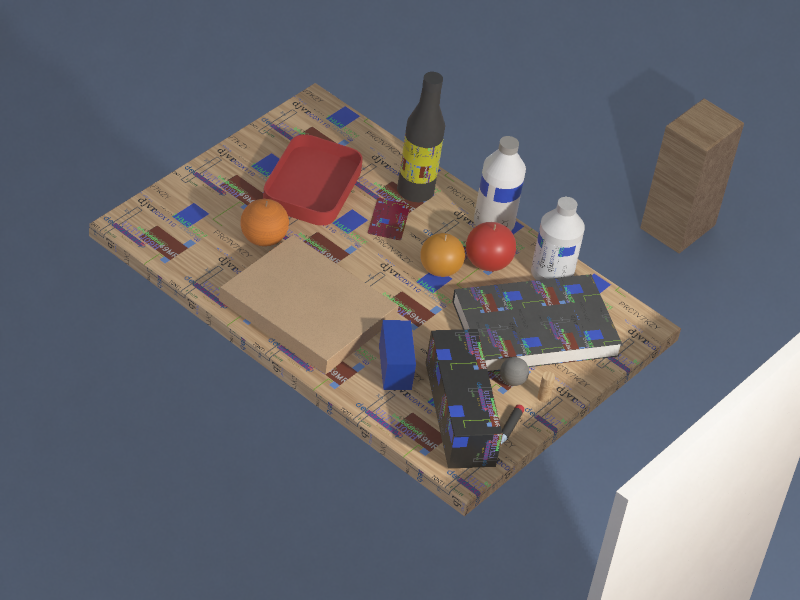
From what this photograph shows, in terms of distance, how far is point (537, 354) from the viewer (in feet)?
11.507

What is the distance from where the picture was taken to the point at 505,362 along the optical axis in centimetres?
347.2

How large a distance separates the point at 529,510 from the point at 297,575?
484mm

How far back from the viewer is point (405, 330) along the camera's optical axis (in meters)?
3.469

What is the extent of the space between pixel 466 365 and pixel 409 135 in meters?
0.442

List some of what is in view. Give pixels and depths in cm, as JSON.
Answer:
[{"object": "tray", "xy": [314, 179], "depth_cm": 375.6}, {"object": "ball", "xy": [514, 371], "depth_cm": 346.0}]

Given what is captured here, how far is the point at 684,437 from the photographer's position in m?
3.142

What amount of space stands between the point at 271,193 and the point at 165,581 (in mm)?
947

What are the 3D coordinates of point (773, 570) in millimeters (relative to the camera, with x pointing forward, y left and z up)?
(4518, -713, -516)

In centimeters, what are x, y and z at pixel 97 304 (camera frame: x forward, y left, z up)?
(481.5, 61.5, -0.9)

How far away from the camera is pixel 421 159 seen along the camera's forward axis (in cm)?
368.6

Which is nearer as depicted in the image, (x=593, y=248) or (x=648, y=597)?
(x=648, y=597)

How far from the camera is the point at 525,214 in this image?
515.2cm

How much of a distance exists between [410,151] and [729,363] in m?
1.431

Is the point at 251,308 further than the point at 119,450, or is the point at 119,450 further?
the point at 119,450

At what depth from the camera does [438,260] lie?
3593 mm

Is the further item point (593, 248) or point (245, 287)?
point (593, 248)

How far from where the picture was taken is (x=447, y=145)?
5284mm
